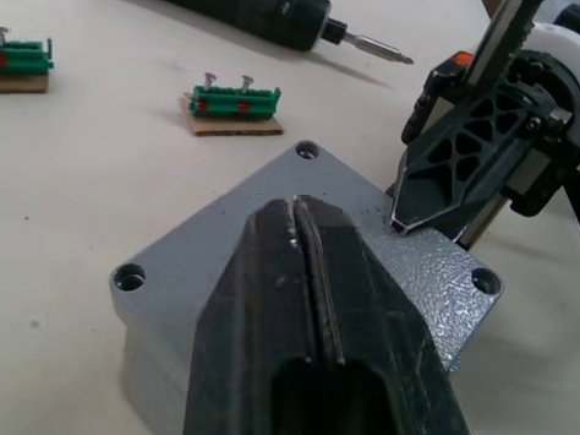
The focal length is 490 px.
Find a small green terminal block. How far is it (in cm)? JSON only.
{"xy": [211, 102], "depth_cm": 23.7}
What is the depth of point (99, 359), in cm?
14.8
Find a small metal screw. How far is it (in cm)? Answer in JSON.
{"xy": [1, 31], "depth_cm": 20.7}
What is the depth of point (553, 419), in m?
0.18
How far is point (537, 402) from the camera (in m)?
0.18
